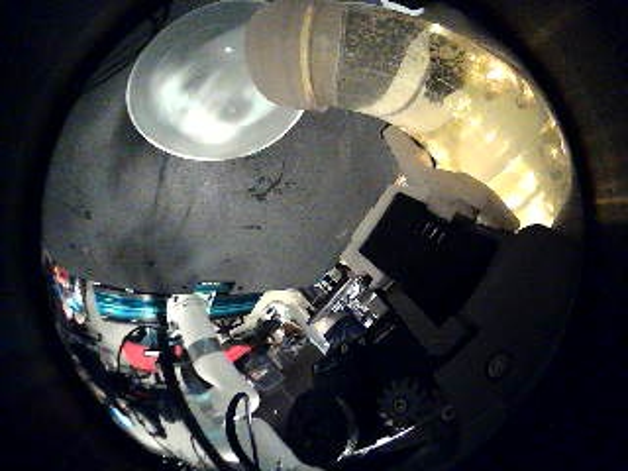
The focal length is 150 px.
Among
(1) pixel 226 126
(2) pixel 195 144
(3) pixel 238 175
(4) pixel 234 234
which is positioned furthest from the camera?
(4) pixel 234 234

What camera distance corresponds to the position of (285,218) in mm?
300

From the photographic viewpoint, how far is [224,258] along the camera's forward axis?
246mm

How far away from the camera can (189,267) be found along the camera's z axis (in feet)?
0.673

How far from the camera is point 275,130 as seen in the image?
5.27 inches

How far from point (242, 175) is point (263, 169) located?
0.036 m

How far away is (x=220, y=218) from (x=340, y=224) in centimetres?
33.2

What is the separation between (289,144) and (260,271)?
0.882 feet

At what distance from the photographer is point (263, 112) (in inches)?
5.63

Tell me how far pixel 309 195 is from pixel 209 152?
223mm

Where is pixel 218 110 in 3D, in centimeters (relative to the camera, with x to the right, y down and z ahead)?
(-10.4, -13.6, 11.9)

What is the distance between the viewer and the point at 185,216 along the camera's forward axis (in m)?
0.170

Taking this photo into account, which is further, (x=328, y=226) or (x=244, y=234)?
(x=328, y=226)

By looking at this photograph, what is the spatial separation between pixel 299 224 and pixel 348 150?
21.0 centimetres

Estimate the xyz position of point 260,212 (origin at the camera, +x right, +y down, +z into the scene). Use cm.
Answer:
(-9.1, -3.3, 25.4)

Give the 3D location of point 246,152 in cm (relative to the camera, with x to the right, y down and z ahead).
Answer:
(-5.9, -7.3, 11.9)

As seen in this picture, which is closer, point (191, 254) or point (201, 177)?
point (201, 177)

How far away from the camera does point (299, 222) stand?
0.331 m

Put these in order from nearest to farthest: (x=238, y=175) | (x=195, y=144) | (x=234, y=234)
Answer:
(x=195, y=144) < (x=238, y=175) < (x=234, y=234)

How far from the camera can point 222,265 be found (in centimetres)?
25.1

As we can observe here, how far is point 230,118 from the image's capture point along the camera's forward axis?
0.130 metres

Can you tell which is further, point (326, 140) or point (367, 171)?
point (367, 171)

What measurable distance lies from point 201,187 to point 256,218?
0.349 feet
